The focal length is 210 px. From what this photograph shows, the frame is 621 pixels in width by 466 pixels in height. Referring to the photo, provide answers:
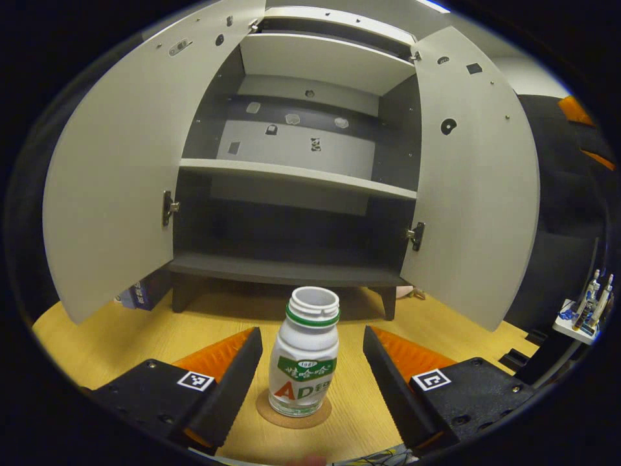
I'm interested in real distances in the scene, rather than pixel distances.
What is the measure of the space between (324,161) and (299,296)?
53.7 cm

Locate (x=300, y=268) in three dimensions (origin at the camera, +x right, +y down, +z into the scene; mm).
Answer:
(-18, 76, 381)

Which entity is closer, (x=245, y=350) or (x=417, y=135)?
(x=245, y=350)

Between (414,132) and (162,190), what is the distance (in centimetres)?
54.4

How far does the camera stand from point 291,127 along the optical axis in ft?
1.799

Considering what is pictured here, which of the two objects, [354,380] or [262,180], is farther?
[262,180]

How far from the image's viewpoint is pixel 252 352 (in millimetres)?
120

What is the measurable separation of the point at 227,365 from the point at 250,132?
2.055ft

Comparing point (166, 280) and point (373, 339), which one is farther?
point (166, 280)

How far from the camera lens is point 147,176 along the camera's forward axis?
202 mm

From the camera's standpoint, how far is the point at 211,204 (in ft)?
1.677

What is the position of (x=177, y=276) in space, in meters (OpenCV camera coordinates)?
(-0.266, 0.096, 0.345)

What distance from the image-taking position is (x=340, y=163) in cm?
59.6

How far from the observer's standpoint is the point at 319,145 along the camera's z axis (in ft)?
1.886

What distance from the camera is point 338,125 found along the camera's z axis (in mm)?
570

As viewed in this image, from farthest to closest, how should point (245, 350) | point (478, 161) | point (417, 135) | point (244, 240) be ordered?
point (244, 240) > point (417, 135) > point (478, 161) > point (245, 350)

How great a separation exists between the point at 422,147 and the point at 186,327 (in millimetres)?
632

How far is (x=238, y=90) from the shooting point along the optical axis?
0.483 meters

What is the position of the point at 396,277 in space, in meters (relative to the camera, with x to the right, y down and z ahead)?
(0.172, 0.101, 0.380)

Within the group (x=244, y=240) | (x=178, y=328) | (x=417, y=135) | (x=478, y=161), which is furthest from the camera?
(x=244, y=240)

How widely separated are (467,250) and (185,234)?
0.500 metres

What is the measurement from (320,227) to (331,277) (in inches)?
9.93

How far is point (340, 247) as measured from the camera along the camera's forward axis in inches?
23.42
